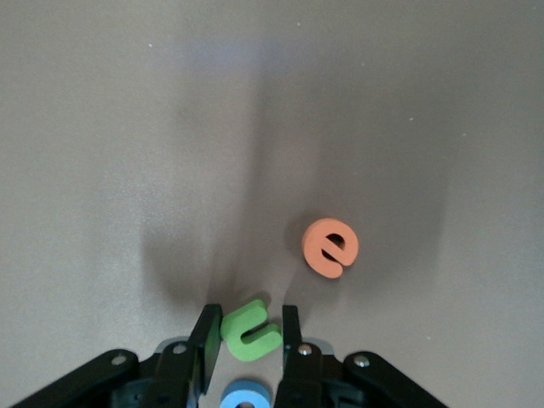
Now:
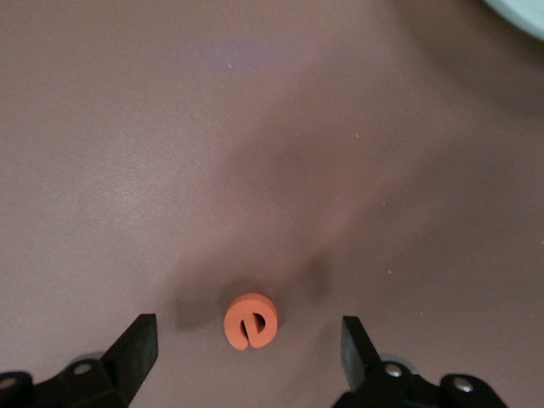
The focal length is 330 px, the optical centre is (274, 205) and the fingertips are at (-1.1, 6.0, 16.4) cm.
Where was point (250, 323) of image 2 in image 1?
[330, 246]
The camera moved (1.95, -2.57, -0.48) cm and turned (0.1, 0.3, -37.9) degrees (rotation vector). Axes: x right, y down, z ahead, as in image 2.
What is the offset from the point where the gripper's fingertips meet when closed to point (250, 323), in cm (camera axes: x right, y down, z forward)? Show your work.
Same point in image 1: (330, 246)
Lens distortion: small
With the camera's turn undone = (330, 246) rotated by (-0.1, -0.3, 37.9) degrees = (291, 272)
Parallax in y = 272 - 323 = -51 px
Pixels from centre = 272 - 205 = 67 px
Depth = (focal length × move down - pixels from centre × move ahead) / parallax = (330 × (-2.57) - 67 × (-0.48)) / (-51) = (-848.1 - (-32.16)) / (-51) = -815.94 / (-51) = 16.0 cm
Right of the camera = (x - centre x) × depth / focal length = (250 - 274) × 16.0 / 330 = -1.2 cm
Down from the camera = (y - centre y) × depth / focal length = (323 - 205) × 16.0 / 330 = 5.7 cm
Offset = (right, down, depth) - fingertips = (-1.2, 5.7, 16.0) - (-1.1, 6.0, 16.4) = (-0.1, -0.3, -0.4) cm
Between the fingers? yes
